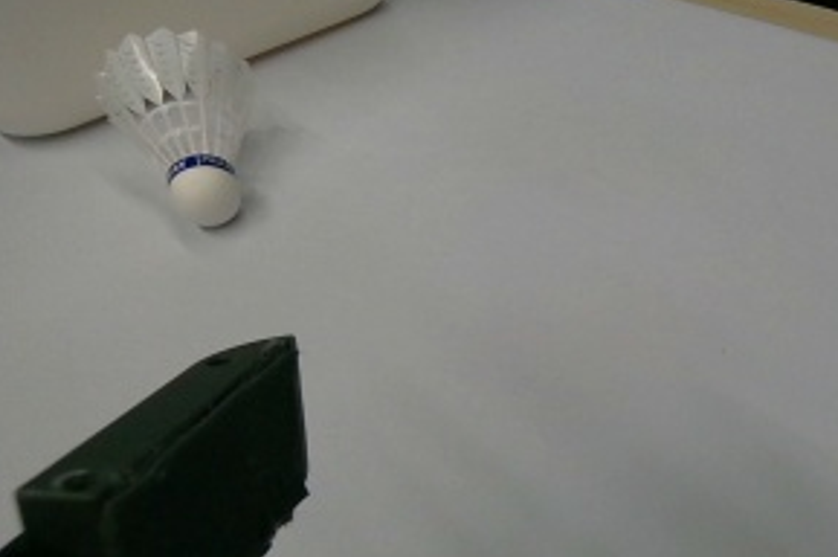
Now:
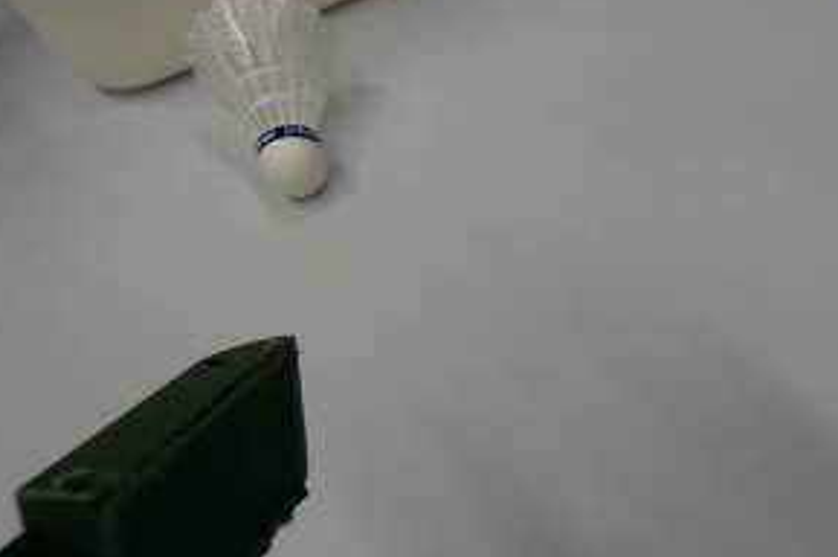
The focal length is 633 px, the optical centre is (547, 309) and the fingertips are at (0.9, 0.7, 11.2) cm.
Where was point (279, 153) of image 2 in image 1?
[189, 181]
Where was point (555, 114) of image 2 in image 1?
[471, 144]
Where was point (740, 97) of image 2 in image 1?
[650, 124]
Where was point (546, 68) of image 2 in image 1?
[462, 105]
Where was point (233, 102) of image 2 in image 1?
[144, 137]
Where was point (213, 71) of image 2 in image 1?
[123, 107]
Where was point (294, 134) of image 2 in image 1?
[205, 163]
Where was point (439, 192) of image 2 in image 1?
[355, 217]
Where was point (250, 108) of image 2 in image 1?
[161, 141]
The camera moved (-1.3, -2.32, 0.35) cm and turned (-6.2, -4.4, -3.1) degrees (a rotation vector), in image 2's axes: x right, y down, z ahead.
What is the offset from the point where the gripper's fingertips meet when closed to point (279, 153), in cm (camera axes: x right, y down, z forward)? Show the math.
In image 1: (189, 181)
Lens distortion: small
Without the rotation = (189, 181) rotated by (6.2, 4.4, 3.1) degrees = (250, 96)
Shift in y = 96 − 153 = -57 px
Pixels from centre = 96 − 309 = -213 px
Depth = (focal length × move down − pixels from centre × move ahead) / shift = (633 × (-2.32) − (-213) × 0.35) / (-57) = (-1468.56 − (-74.55)) / (-57) = -1394.01 / (-57) = 24.5 cm
Right of the camera = (x − centre x) × depth / focal length = (279 − 547) × 24.5 / 633 = -10.4 cm
Down from the camera = (y − centre y) × depth / focal length = (153 − 309) × 24.5 / 633 = -6.0 cm
From the fingertips = (right, down, depth) − fingertips = (-10.4, -6.0, 24.5) − (0.9, 0.7, 11.2) = (-11.3, -6.7, 13.3) cm
Between the fingers? no
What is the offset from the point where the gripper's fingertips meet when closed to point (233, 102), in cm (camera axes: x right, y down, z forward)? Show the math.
In image 1: (144, 137)
Lens distortion: small
Without the rotation = (144, 137) rotated by (6.2, 4.4, 3.1) degrees = (207, 50)
Shift in y = 50 − 102 = -52 px
Pixels from centre = 50 − 309 = -259 px
Depth = (focal length × move down − pixels from centre × move ahead) / shift = (633 × (-2.32) − (-259) × 0.35) / (-52) = (-1468.56 − (-90.65)) / (-52) = -1377.91 / (-52) = 26.5 cm
Right of the camera ≈ -13.3 cm
Down from the camera ≈ -8.7 cm
From the fingertips = (right, down, depth) − fingertips = (-13.3, -8.7, 26.5) − (0.9, 0.7, 11.2) = (-14.2, -9.4, 15.3) cm
Between the fingers? no
